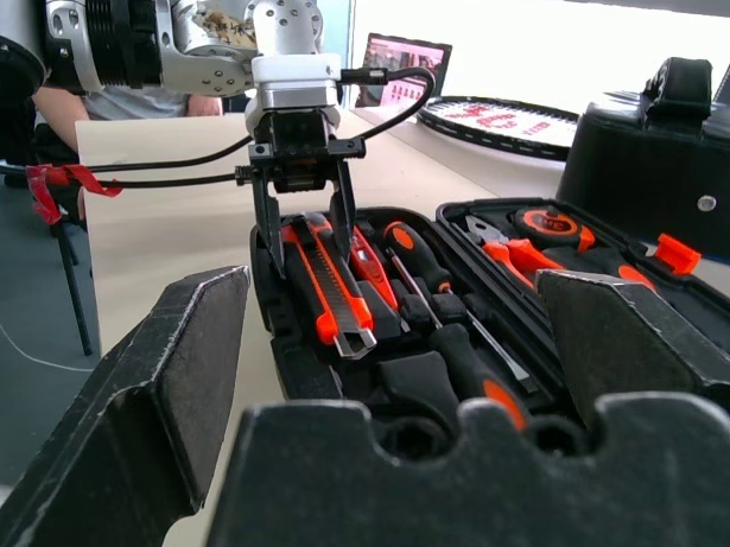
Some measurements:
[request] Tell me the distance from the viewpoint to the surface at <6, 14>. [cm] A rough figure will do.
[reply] 25 cm.
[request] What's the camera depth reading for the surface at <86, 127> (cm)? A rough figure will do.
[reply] 55 cm.
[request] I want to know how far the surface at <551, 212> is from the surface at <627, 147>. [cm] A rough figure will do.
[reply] 7 cm.
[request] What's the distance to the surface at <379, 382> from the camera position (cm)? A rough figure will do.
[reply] 23 cm.
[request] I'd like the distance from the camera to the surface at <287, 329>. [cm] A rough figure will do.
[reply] 25 cm.
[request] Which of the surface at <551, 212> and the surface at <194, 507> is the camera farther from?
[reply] The surface at <551, 212>.
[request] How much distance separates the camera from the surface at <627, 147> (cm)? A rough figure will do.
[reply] 36 cm.
